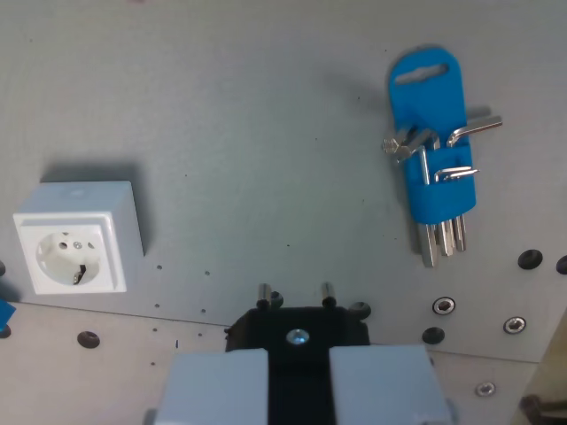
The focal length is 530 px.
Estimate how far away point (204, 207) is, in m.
0.376
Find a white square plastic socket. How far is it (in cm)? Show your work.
Position in the image: (77, 227)
Edges: (20, 240), (139, 235)
Size in pixels = √((139 − 20)² + (240 − 235)²) = 119 px
Actual size ≈ 7.5 cm
Depth = focal length × actual size / size in pixels = 530 × 7.5 / 119 = 33.4 cm
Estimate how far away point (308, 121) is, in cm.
34.5
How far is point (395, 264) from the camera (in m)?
0.400
